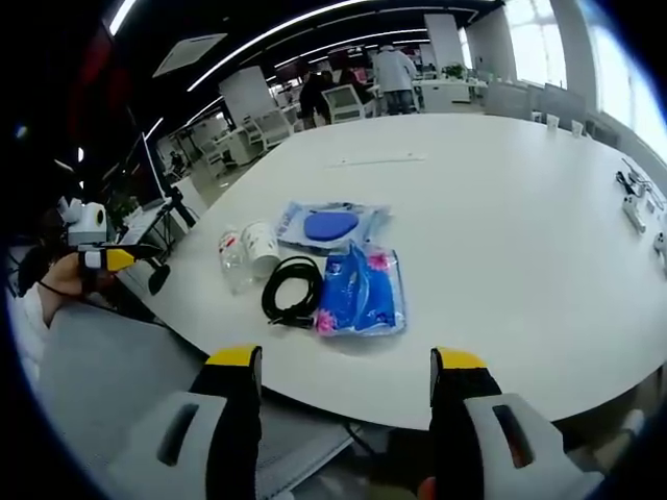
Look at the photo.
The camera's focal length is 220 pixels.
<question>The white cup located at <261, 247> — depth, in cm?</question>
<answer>33.8</answer>
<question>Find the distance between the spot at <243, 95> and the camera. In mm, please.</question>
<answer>4091</answer>
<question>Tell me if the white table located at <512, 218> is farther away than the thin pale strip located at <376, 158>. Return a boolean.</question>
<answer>False</answer>
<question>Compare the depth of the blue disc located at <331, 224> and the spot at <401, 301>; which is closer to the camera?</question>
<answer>spot at <401, 301></answer>
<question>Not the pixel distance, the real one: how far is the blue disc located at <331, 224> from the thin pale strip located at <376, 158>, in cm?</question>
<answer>30.8</answer>
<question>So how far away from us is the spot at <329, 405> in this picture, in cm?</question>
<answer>20.0</answer>
